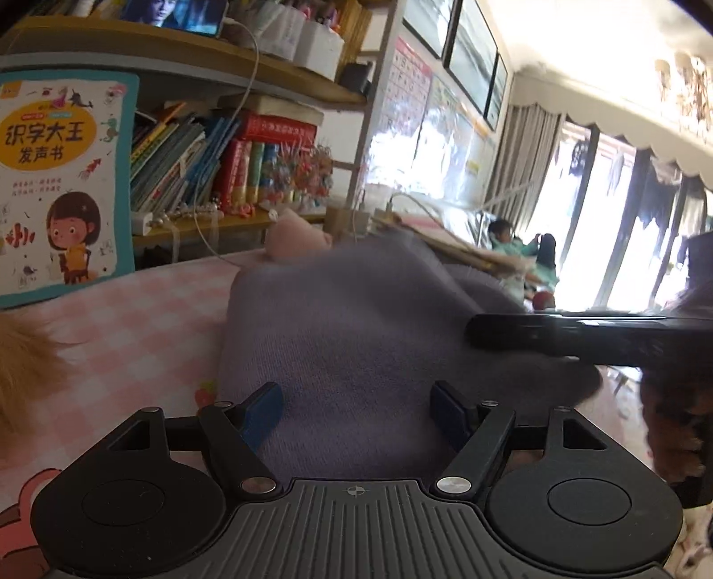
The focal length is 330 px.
Which of point (443, 165) or point (637, 290) is the shorter distance from the camera?
Answer:
It looks like point (443, 165) is nearer.
How far does point (304, 52) lie from the point of view of this shot?
Answer:
0.43m or so.
What is the distance between the camera and point (87, 372)?
Answer:
It's roughly 0.19m from the lens.
What distance separates point (637, 290) from point (443, 165)?
Answer:
Roughly 2.61m in a straight line.
Along the viewing direction, how far away is point (619, 175)?
Answer:
It's 2.52m away.
